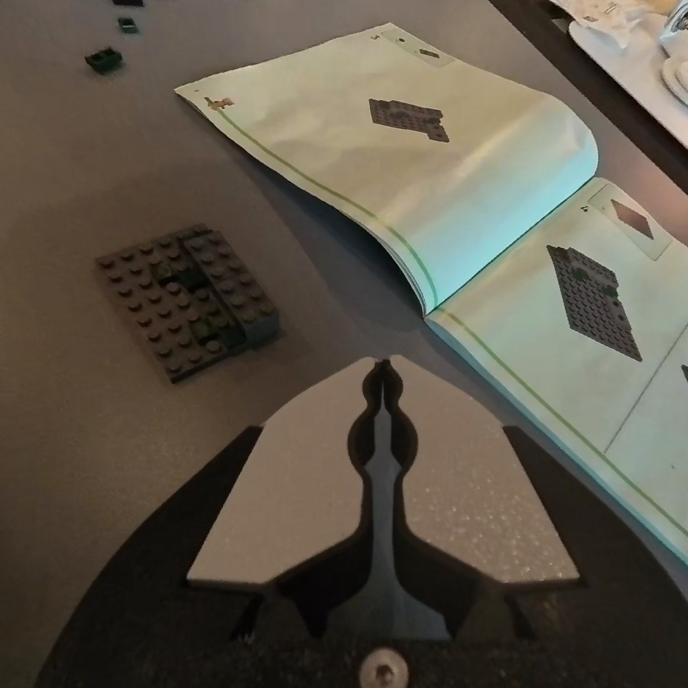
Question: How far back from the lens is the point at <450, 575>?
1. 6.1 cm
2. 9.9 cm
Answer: 1

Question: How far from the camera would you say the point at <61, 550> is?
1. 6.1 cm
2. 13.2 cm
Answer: 2

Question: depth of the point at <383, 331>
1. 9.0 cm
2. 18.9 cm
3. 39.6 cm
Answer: 2

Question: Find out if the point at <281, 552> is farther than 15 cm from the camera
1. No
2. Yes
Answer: 1

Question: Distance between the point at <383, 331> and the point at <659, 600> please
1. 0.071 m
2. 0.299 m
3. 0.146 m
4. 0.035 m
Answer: 3

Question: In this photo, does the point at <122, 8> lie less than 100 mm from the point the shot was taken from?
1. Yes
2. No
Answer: 2

